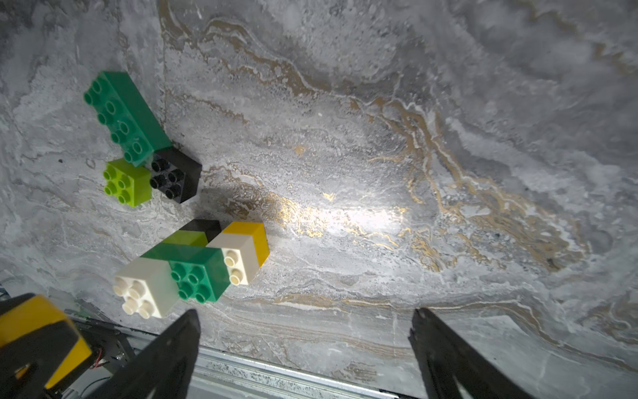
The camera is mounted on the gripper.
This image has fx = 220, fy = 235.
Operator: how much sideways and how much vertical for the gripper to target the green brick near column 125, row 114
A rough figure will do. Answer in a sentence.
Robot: Go 15 cm to the left and 6 cm up.
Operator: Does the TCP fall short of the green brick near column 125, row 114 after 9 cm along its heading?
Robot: Yes
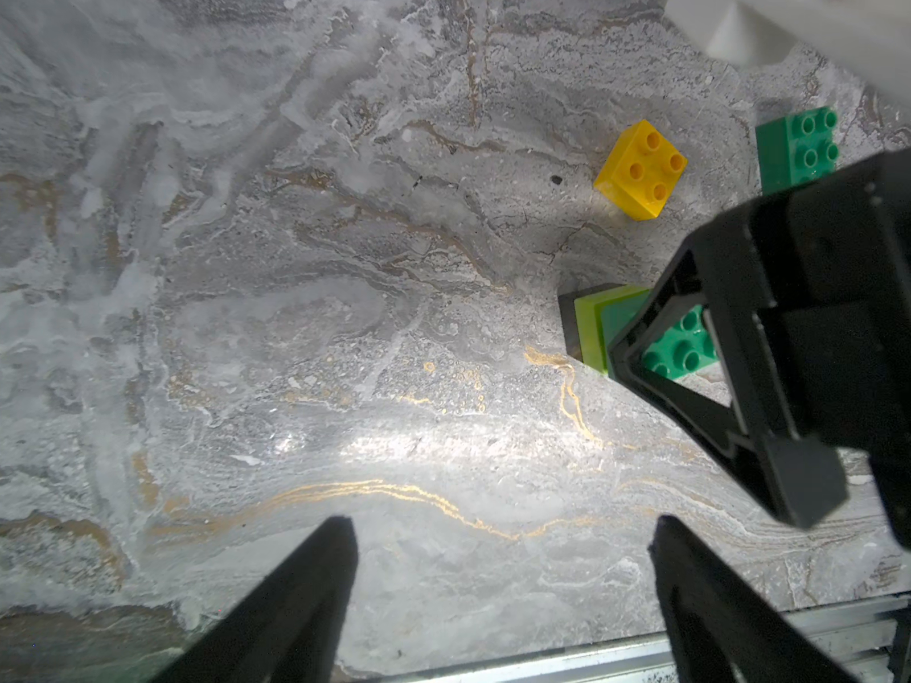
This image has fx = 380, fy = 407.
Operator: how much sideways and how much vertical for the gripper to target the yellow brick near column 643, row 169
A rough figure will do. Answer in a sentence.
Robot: Go 7 cm to the right and 7 cm up.
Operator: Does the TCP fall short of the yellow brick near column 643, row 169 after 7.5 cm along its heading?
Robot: Yes
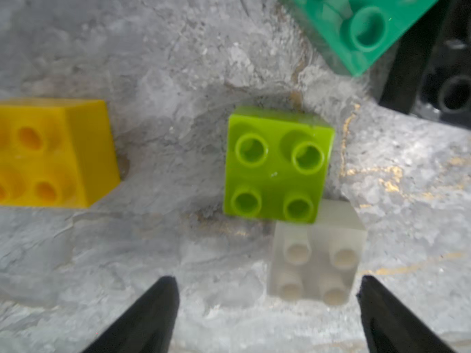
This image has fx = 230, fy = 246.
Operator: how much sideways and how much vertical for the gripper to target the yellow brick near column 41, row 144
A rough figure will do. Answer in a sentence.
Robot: Go 7 cm to the left and 6 cm up.
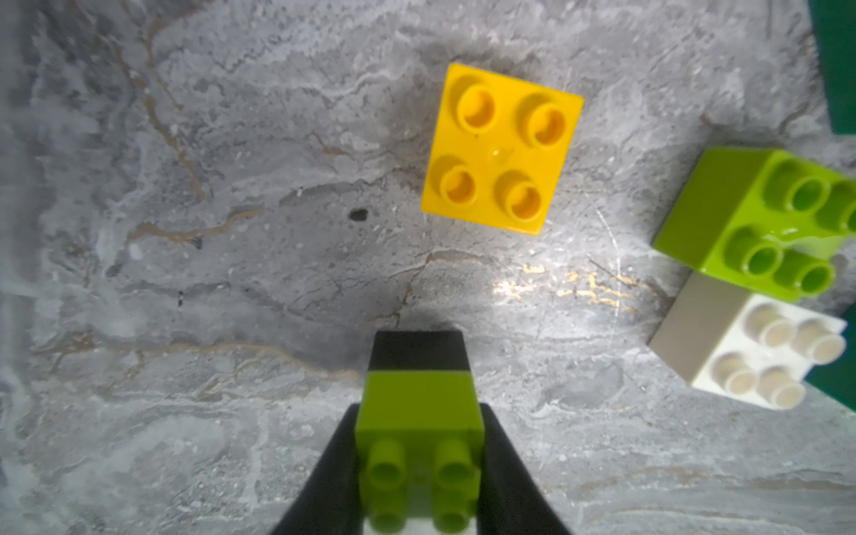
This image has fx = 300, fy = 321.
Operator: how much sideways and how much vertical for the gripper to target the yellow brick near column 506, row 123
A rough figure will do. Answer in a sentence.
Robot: Go 2 cm to the right and 8 cm up.
